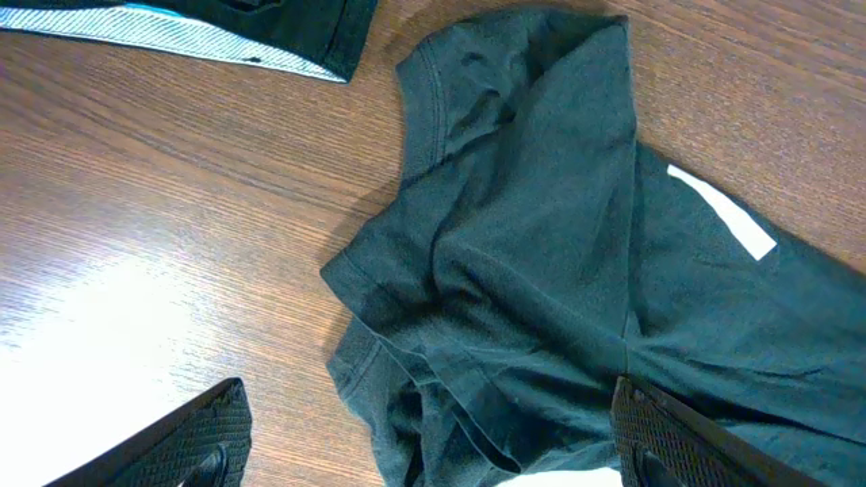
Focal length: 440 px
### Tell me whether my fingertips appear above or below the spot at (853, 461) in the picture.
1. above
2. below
1. above

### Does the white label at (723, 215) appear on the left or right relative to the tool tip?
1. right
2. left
1. right

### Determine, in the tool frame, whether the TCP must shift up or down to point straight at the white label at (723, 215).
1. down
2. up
1. down

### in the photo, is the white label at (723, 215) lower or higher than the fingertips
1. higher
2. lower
1. higher

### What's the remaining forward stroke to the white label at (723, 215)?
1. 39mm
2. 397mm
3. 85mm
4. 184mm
4. 184mm

